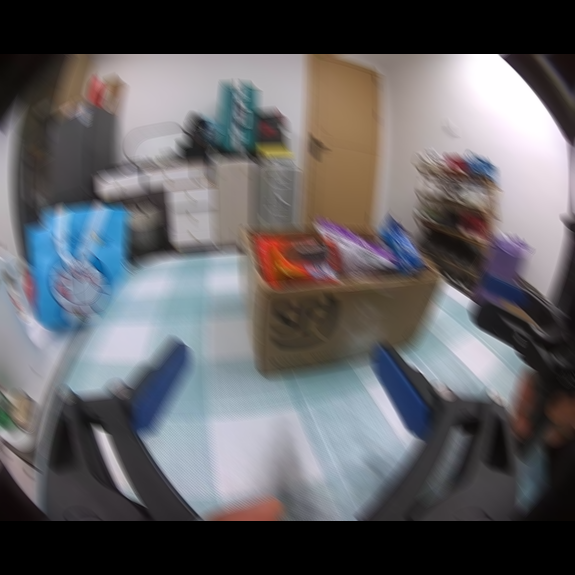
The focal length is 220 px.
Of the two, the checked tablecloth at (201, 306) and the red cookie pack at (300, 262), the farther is the checked tablecloth.
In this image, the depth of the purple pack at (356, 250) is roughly 20.6 cm.
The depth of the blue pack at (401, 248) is 19.6 cm.
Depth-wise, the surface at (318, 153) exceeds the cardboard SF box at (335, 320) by 190.8 cm.
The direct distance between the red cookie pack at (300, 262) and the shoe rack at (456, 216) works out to 181.1 cm.
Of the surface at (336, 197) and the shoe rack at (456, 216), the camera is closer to the shoe rack at (456, 216).
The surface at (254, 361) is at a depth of 22.5 cm.
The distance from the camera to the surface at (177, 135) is 156.7 cm.
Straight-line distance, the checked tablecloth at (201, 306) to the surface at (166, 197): 184.6 cm.
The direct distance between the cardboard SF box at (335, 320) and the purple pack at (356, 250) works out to 7.3 cm.
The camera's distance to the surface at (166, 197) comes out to 171.3 cm.
